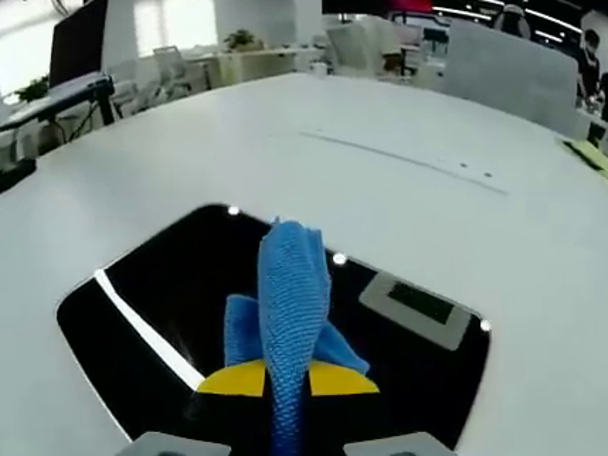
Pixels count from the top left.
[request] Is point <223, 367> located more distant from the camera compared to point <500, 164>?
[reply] no
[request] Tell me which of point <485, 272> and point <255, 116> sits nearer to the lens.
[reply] point <485, 272>
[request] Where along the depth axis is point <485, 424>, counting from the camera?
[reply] roughly 4 inches
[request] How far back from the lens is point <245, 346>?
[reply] roughly 5 inches
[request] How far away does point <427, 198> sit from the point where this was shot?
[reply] roughly 10 inches
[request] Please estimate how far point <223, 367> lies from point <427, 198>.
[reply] roughly 9 inches
